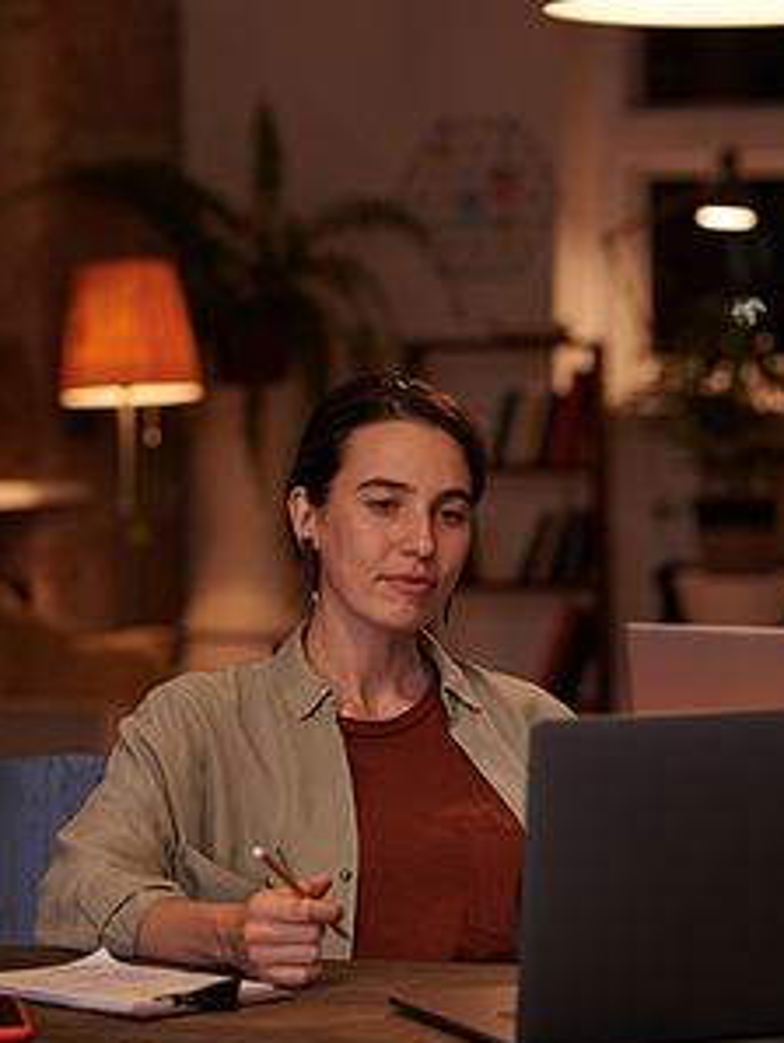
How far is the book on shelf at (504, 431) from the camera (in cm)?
657.4
